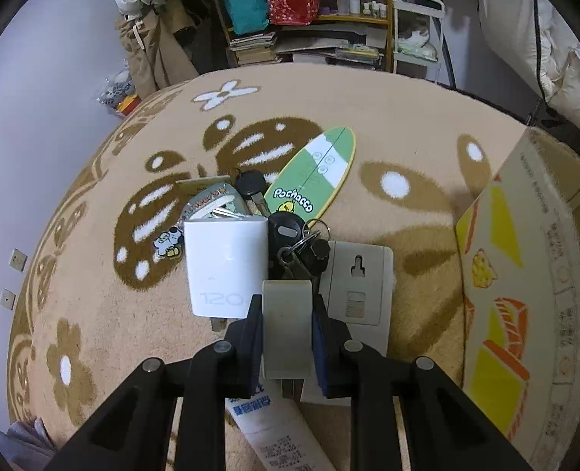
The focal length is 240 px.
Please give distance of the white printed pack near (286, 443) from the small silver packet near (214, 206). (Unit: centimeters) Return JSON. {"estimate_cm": 17.5}
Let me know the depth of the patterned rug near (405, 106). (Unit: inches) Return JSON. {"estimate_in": 9.6}
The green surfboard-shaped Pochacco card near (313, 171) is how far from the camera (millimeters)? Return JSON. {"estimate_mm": 195}
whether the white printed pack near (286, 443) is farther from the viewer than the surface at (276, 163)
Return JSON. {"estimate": false}
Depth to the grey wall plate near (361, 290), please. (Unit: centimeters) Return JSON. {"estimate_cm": 14.3}
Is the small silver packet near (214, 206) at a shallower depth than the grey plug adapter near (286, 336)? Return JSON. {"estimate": false}
